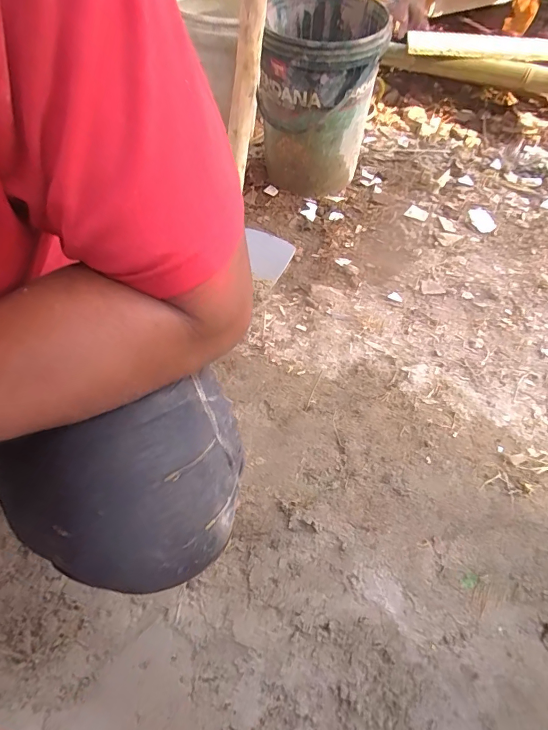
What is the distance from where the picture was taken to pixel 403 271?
0.960 metres

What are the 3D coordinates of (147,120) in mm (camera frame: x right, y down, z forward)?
(-55, -107, 178)

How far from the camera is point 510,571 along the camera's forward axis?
55.2 cm

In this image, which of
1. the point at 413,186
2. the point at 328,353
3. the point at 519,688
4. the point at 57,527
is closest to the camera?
the point at 57,527

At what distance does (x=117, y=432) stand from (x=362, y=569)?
453mm

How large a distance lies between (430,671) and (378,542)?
0.154 metres

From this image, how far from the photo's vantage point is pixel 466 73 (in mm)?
1292

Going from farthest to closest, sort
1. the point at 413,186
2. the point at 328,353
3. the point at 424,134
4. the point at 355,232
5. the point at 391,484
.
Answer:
the point at 424,134 → the point at 413,186 → the point at 355,232 → the point at 328,353 → the point at 391,484

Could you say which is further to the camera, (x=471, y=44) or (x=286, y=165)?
(x=471, y=44)

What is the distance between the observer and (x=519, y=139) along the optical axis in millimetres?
1270

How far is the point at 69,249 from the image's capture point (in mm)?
213

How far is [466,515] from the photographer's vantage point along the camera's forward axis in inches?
23.61

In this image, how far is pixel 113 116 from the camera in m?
0.168

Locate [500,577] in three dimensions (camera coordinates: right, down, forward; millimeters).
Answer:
(313, 293, 550)

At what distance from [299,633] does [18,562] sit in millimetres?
397

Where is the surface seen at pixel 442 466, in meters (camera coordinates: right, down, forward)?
(0.272, 0.164, 0.645)

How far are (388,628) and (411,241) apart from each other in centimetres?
87.1

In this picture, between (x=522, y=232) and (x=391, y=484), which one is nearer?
(x=391, y=484)

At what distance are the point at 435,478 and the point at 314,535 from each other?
21.7 cm

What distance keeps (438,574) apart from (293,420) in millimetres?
312

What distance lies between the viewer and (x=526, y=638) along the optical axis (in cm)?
50.9

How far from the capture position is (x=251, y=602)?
1.747ft

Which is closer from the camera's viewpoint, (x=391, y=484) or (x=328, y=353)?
(x=391, y=484)
